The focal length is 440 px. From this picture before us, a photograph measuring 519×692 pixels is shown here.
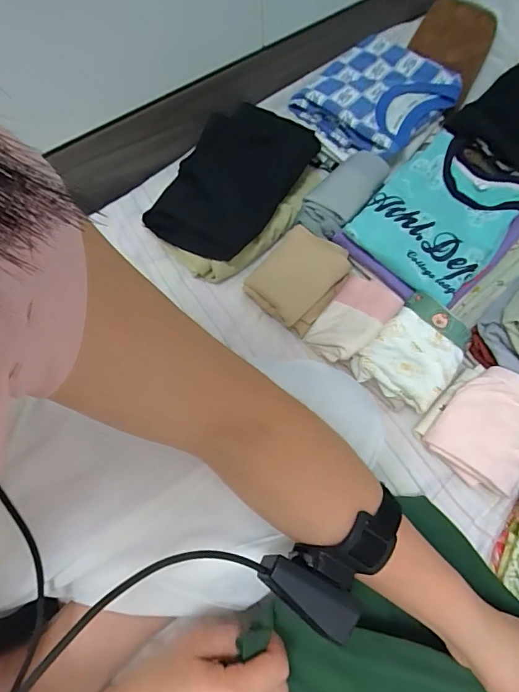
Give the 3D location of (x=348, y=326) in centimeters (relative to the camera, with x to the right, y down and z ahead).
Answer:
(9.8, -2.1, 48.6)

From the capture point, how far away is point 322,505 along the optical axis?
295 millimetres

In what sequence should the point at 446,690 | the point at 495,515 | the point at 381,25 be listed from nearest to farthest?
the point at 446,690
the point at 495,515
the point at 381,25

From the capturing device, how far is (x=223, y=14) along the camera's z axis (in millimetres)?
657

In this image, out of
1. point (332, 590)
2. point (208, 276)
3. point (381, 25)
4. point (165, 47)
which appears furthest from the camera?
point (165, 47)

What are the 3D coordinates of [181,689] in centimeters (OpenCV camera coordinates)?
(-4.9, 21.4, 27.7)

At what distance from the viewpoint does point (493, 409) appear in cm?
42.7

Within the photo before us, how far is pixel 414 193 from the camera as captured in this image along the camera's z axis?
53.4 centimetres

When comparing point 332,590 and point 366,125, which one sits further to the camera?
point 366,125

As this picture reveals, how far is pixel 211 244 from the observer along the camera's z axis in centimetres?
54.1

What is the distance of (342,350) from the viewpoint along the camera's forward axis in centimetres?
46.7

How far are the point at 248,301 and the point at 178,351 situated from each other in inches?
11.73

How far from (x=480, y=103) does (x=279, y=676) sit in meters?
0.696

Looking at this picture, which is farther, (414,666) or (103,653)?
(103,653)

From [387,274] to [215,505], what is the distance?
330 mm

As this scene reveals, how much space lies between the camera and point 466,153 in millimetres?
583

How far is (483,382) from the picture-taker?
437 mm

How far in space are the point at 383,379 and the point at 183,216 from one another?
11.98 inches

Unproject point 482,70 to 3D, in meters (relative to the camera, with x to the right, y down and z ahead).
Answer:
(0.344, -0.426, 0.686)

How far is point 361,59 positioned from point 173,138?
29.3 centimetres

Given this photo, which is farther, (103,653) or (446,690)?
(103,653)

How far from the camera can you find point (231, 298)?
55.7 centimetres

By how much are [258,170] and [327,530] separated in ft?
1.405
